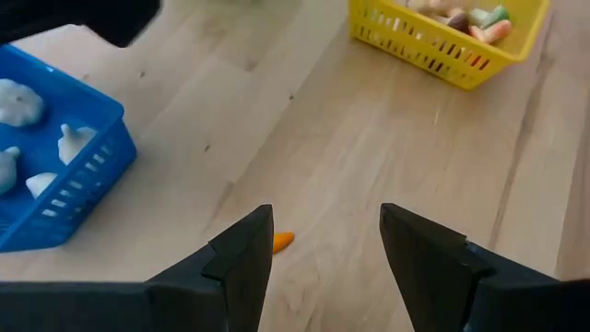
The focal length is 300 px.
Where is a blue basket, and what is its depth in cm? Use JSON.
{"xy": [41, 220], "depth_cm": 17.6}
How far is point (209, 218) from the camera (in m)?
0.219
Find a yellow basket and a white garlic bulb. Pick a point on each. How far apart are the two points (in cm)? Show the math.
Yellow basket: at (390, 27), depth ≈ 25.1 cm
White garlic bulb: at (21, 101), depth ≈ 22.9 cm
Offset across the image ≈ 30.0 cm
Depth offset = 25.1 - 22.9 = 2.2 cm
Total distance = sqrt(offset across the image^2 + depth offset^2) = sqrt(30.0^2 + 2.2^2) = 30.1 cm
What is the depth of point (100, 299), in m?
0.035
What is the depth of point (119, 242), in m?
0.211
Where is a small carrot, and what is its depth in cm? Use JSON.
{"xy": [283, 238], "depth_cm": 21.3}
